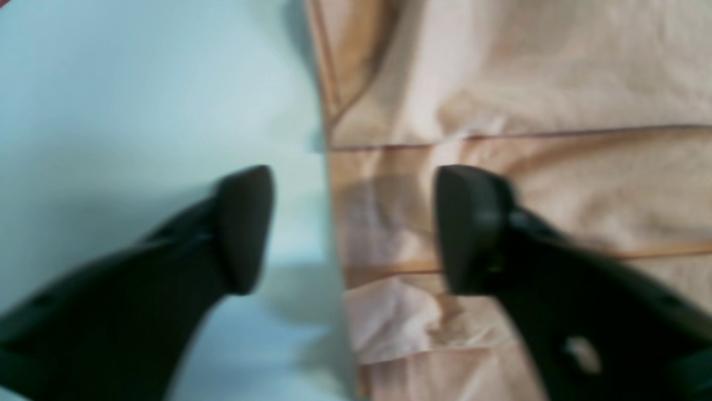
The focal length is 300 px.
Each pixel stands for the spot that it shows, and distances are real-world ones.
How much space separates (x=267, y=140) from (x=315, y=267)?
75 mm

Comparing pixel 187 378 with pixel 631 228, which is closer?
pixel 631 228

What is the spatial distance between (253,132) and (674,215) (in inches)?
8.02

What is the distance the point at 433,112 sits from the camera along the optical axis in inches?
5.18

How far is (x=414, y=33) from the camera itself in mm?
130

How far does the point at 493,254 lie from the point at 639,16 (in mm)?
128

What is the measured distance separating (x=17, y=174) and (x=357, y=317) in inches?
10.81

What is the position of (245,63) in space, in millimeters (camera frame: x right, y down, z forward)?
(-65, -78, 166)

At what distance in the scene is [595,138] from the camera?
129 millimetres

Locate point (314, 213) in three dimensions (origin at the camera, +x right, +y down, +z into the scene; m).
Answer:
(-0.026, 0.005, 0.164)

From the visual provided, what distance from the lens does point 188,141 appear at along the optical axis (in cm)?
17.9

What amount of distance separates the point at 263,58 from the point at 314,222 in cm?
9.3

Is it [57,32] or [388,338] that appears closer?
[388,338]

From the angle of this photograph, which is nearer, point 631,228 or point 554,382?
point 554,382

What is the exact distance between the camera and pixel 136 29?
0.588 ft

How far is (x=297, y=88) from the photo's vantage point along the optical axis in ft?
0.528

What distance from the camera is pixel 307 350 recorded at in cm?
17.4

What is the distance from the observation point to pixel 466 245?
0.265ft

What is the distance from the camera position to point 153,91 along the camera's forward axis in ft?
0.594

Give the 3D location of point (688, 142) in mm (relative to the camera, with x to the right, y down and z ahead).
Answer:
(135, -25, 123)

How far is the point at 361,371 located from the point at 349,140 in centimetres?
10.8

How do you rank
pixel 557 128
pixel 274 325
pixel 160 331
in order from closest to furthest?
pixel 160 331 < pixel 557 128 < pixel 274 325

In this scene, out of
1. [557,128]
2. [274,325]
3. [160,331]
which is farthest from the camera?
[274,325]
